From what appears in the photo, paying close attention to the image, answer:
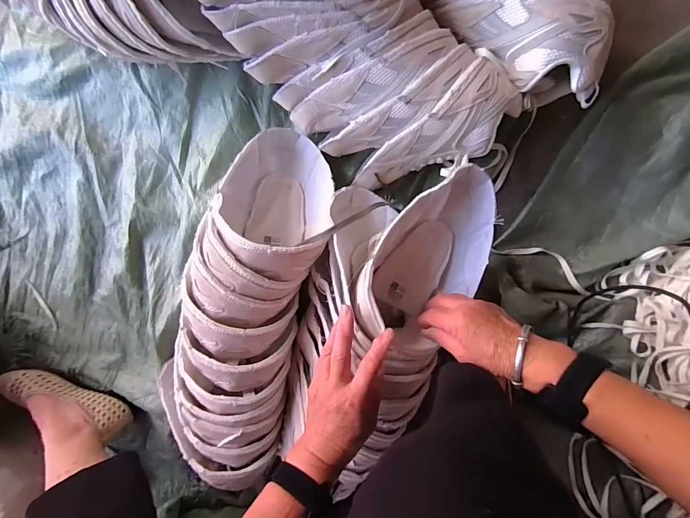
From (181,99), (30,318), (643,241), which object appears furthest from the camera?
(30,318)

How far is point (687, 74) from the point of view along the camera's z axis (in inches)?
18.44

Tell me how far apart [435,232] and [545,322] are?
23.2 centimetres

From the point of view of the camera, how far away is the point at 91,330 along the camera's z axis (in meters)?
0.621

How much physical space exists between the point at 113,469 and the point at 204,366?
0.654 ft

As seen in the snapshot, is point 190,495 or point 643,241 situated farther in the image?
point 190,495

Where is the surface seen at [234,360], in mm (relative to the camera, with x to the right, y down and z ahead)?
(-150, 137, 467)

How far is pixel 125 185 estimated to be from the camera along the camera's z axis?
0.588 metres

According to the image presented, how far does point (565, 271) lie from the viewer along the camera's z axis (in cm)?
52.3

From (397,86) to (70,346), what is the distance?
0.703 m

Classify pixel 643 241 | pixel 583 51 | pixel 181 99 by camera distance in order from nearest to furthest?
pixel 583 51, pixel 643 241, pixel 181 99

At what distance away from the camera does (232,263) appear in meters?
0.395

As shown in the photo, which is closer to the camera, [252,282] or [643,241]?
[252,282]

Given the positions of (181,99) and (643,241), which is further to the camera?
(181,99)

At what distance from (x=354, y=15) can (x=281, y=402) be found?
20.54 inches

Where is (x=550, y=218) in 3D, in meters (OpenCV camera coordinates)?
(0.305, -0.060, 0.512)

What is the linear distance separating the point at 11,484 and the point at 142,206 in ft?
1.666

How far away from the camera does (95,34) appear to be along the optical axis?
1.498 feet

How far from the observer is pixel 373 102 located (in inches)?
17.03

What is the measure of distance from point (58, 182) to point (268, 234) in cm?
42.0

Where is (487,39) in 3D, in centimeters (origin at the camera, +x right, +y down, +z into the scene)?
(17.1, -26.4, 41.7)

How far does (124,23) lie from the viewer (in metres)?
0.428

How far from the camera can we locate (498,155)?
502mm
